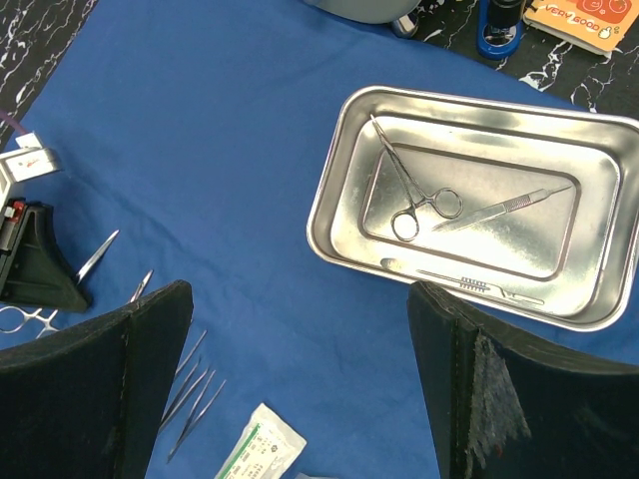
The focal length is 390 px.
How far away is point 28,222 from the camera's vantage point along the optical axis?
0.388 metres

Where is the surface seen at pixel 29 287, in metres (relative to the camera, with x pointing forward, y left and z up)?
(0.405, 0.303, -0.047)

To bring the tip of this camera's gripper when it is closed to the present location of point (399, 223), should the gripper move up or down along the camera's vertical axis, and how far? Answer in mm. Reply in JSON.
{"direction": "up", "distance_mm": 35}

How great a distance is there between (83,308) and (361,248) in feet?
1.028

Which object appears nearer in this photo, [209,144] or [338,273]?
[338,273]

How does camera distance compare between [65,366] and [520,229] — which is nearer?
[65,366]

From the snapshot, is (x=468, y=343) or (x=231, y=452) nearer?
(x=468, y=343)

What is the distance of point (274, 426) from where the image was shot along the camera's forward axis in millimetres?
357

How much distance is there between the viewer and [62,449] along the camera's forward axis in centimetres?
7.2

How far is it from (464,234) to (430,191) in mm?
49

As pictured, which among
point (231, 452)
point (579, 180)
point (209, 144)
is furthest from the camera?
point (209, 144)

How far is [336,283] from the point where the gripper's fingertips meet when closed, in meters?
0.218

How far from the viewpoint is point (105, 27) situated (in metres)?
0.502

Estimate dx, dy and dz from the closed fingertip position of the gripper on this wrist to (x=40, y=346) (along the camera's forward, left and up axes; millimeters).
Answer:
(-68, 51, -5)

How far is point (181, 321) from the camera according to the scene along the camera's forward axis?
0.135m

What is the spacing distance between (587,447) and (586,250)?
31.0 cm

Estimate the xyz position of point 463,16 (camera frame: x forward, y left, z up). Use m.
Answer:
(0.377, -0.139, 0.220)

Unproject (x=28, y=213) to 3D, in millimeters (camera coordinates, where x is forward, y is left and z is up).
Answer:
(386, 290, 30)

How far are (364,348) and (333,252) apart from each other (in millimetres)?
89

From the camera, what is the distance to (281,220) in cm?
39.2

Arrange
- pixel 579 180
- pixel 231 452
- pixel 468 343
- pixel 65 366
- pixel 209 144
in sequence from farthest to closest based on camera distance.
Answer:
1. pixel 209 144
2. pixel 231 452
3. pixel 579 180
4. pixel 468 343
5. pixel 65 366

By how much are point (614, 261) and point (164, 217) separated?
420 mm

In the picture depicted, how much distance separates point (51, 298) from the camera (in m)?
0.414

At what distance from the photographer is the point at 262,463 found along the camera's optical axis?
354mm

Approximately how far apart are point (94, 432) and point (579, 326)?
0.295 metres

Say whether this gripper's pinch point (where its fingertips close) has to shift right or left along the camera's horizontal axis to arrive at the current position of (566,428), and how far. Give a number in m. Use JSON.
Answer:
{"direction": "right", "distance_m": 0.046}

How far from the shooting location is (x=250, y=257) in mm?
394
